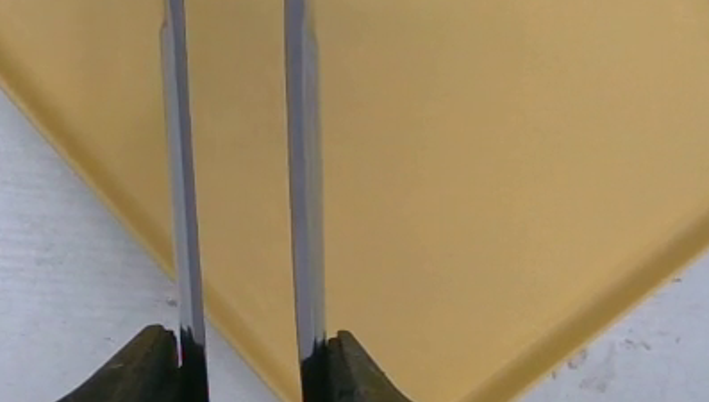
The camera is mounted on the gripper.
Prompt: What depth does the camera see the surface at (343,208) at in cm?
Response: 27.9

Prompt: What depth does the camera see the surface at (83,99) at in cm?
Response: 24.4

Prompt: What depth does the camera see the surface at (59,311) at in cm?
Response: 25.9

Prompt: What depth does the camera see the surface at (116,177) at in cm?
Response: 25.3

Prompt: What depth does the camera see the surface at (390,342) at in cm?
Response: 29.7

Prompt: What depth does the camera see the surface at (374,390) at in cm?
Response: 10.6

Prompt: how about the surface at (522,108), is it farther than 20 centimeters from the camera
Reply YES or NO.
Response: YES.

